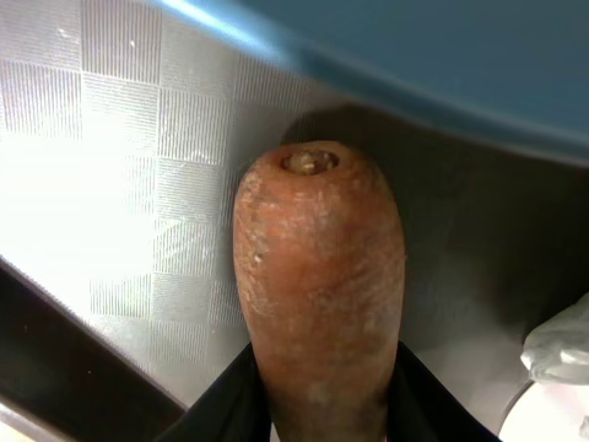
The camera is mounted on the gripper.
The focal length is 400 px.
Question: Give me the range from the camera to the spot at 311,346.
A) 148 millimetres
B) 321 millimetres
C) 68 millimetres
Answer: C

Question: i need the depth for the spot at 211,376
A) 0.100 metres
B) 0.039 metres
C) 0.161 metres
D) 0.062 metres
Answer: A

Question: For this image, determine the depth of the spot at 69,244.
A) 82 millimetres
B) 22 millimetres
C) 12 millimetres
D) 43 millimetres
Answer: A

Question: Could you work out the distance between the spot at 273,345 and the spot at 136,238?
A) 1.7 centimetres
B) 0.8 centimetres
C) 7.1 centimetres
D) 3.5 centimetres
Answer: D

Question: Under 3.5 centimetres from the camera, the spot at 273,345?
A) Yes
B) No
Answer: B

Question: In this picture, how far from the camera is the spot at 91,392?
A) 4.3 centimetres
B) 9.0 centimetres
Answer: B

